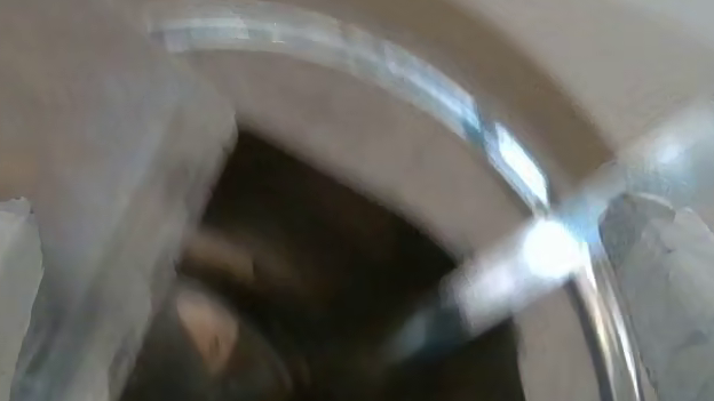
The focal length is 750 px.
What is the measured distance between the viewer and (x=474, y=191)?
27.0cm

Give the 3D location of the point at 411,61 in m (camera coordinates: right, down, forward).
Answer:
(0.018, -0.050, 0.277)

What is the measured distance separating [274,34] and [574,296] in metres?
0.14

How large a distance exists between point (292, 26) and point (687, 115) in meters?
0.19

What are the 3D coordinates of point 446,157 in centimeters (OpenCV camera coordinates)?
(3.0, -1.5, 27.0)

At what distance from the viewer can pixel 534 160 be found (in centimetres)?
28.7

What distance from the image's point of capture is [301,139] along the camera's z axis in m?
0.25

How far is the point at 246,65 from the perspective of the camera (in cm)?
24.8

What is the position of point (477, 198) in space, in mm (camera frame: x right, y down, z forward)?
(41, 0, 270)

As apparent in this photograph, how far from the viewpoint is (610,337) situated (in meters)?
0.27

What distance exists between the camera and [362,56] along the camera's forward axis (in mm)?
267

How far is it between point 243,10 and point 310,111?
0.136 feet

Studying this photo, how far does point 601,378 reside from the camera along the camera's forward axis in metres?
0.26

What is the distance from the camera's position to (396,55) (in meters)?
0.28

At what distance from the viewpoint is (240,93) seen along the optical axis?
0.24m
